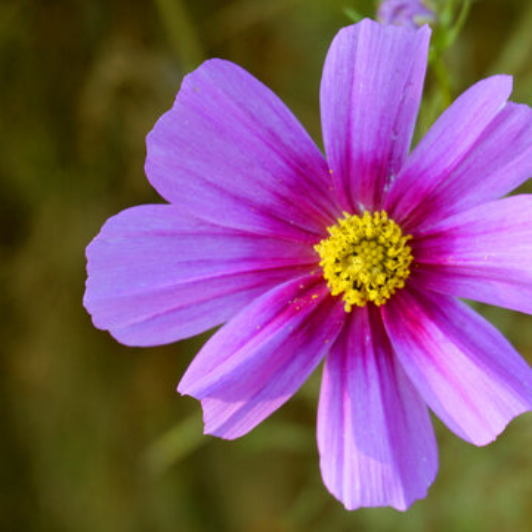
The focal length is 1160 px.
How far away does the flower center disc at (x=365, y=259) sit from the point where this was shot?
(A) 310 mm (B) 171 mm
B
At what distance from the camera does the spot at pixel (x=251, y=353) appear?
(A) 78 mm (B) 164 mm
B
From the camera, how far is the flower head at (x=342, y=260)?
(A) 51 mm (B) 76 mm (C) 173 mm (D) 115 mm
C
